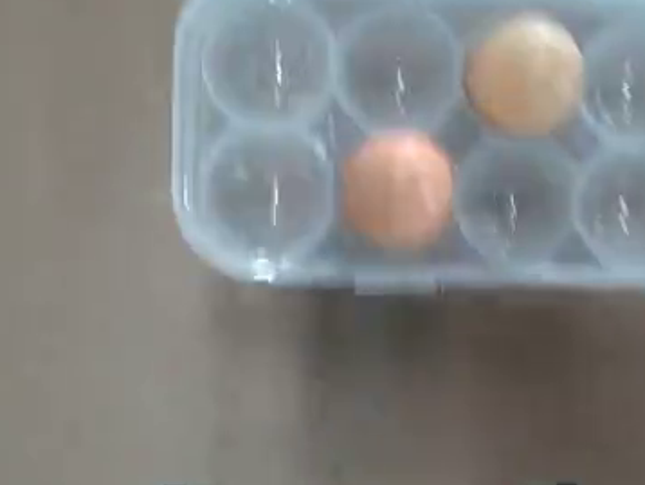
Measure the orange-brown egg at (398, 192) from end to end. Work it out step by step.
True span ≈ 4.4 cm
Edges: (398, 130), (398, 249)
Span in pixels = 249 - 130 = 119 px
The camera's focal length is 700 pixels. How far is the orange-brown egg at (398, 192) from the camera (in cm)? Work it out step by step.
Depth = focal length * true span / span in pixels = 700 * 4.4 / 119 = 25.9 cm
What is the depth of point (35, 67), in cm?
26.5
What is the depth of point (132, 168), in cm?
27.2
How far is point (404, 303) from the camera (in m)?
0.290
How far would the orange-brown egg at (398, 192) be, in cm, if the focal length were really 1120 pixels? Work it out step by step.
Depth = focal length * true span / span in pixels = 1120 * 4.4 / 119 = 41.4 cm
